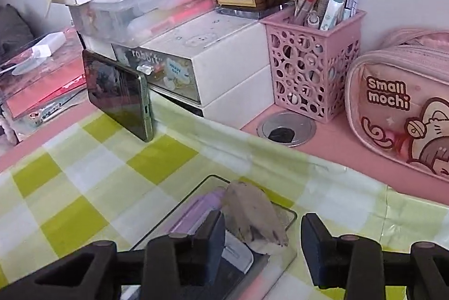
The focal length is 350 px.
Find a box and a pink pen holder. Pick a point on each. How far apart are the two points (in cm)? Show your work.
Box: pixel (216, 51), depth ≈ 28.4 cm
Pink pen holder: pixel (311, 61), depth ≈ 31.0 cm
Offset in the image plane ≈ 8.4 cm
Depth offset = 31.0 - 28.4 = 2.6 cm
Straight-line distance = √(offset in the image plane² + depth offset²) = √(8.4² + 2.6²) = 8.8 cm
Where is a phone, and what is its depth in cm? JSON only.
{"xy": [118, 88], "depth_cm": 34.8}
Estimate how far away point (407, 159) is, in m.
0.263
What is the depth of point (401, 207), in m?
0.228
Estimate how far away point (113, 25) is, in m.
0.296
